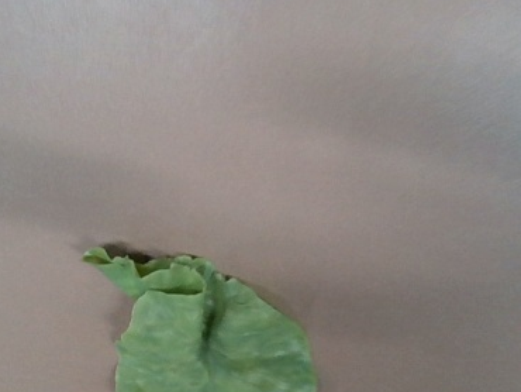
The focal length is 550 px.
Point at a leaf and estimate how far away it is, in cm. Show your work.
Position in the image: (216, 360)
Edge pixels: (120, 357), (287, 318)
Size in the image = sqrt((287 - 120)^2 + (357 - 318)^2) = 171 px
Real size: about 9.8 cm
Distance = focal length * real size / size in the image = 550 * 9.8 / 171 = 31.5 cm
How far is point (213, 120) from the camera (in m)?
0.264
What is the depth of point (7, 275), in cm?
30.0
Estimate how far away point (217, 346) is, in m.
0.301
